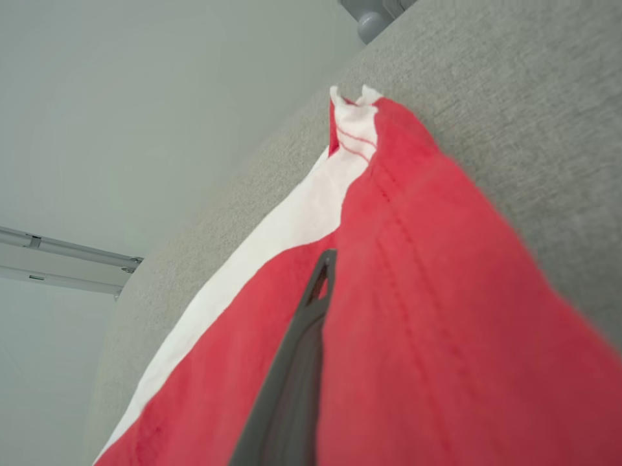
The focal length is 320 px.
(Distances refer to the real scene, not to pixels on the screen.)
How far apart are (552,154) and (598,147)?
11mm

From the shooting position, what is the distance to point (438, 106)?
13.0cm

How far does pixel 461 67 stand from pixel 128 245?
1.094 m

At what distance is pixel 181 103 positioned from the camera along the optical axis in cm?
56.4

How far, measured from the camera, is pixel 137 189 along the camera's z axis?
0.772 metres

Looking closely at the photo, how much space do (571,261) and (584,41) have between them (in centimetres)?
7.2

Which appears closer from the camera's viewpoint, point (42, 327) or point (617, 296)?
point (617, 296)

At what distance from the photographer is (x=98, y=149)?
0.654m

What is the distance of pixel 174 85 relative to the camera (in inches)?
21.00

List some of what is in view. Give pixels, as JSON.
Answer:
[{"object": "red cloth", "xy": [433, 291]}]

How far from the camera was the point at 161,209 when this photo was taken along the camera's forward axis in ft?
2.795

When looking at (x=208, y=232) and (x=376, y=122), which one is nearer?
(x=376, y=122)

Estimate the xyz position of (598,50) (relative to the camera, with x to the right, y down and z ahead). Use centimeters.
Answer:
(8.7, -5.6, 8.8)

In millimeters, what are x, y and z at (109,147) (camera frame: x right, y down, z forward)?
(-398, -170, 648)

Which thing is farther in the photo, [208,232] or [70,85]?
[70,85]

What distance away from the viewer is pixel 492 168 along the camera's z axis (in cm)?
10.3

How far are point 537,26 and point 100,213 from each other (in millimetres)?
974

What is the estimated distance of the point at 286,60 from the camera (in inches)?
19.63
